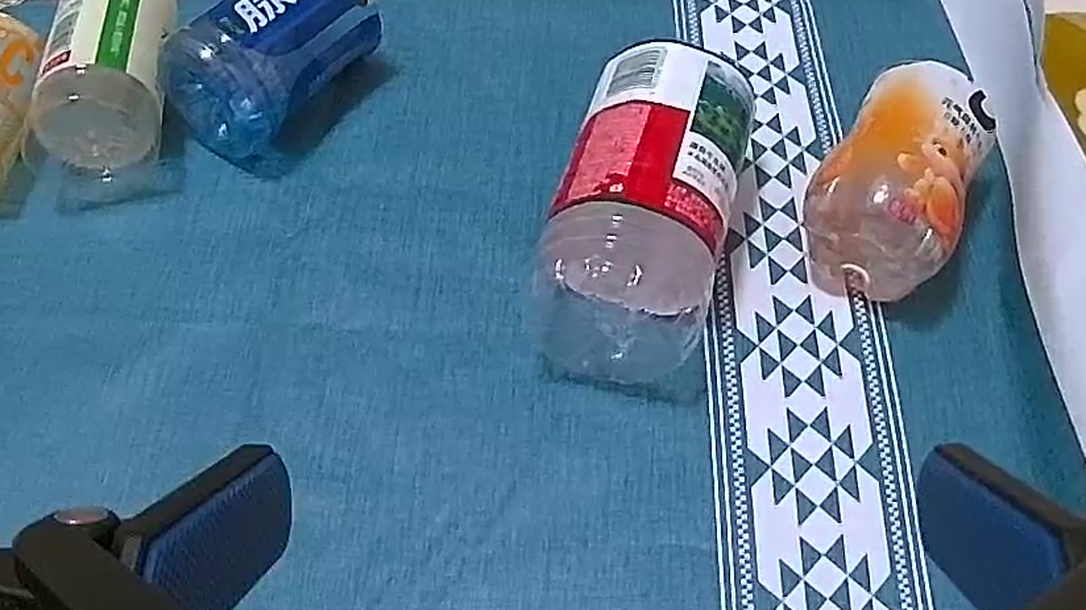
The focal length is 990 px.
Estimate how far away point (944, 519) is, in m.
0.124
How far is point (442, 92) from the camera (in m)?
0.447
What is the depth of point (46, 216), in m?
0.398
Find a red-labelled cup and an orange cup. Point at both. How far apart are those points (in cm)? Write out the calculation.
Red-labelled cup: at (647, 196), depth ~ 32.7 cm
Orange cup: at (904, 177), depth ~ 33.7 cm
Gap across the image ~ 9.2 cm
Depth gap = 33.7 - 32.7 = 1.0 cm
Distance = sqrt(gap across the image**2 + depth gap**2) = sqrt(9.2**2 + 1.0**2) = 9.3 cm
